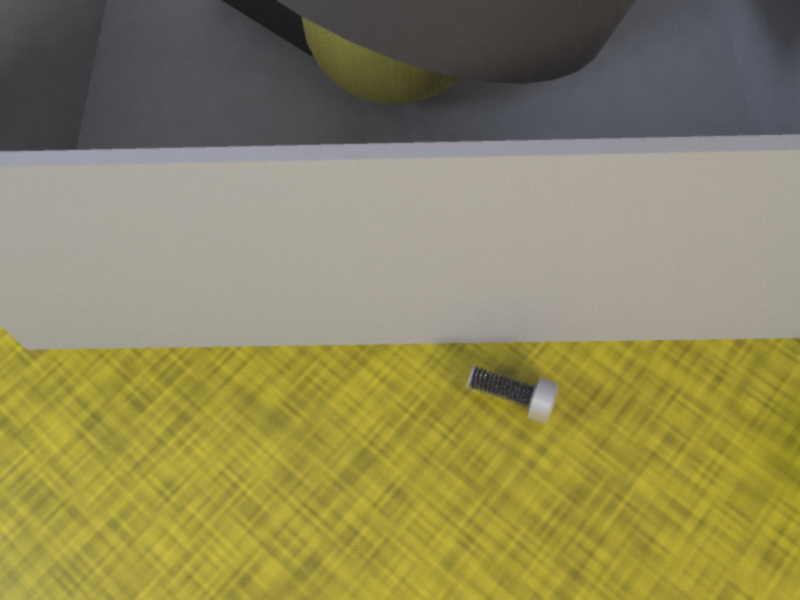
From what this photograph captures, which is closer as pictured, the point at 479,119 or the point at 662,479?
the point at 662,479

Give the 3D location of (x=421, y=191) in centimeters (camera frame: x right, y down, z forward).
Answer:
(0.6, -2.9, 22.6)

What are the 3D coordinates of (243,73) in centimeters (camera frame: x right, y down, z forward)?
(-7.1, -10.2, 37.8)

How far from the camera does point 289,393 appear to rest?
31.3 cm

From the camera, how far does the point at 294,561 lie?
0.938 ft

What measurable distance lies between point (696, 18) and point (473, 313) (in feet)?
0.638

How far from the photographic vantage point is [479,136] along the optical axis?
0.358 meters

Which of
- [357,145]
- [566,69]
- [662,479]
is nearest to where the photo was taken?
[357,145]

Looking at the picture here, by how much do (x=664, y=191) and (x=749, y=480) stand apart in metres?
0.125

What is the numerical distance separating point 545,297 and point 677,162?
81 mm

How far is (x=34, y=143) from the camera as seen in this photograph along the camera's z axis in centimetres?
32.3

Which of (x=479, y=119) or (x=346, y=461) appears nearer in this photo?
(x=346, y=461)

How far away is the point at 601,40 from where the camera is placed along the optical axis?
10.56 inches

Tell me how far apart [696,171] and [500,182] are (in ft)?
0.167

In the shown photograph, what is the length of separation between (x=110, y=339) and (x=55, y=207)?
93mm

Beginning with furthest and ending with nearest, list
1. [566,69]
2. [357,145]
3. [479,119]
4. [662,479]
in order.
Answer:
[479,119] > [662,479] > [566,69] > [357,145]

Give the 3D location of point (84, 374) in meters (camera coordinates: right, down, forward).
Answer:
(-0.120, 0.028, 0.319)

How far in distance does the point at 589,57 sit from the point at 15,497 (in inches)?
9.87

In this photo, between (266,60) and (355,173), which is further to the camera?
(266,60)

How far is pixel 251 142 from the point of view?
0.361 metres

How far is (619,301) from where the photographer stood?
0.287 meters

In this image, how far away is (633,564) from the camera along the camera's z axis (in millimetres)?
282

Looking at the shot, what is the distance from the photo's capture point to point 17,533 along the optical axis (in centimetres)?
29.3
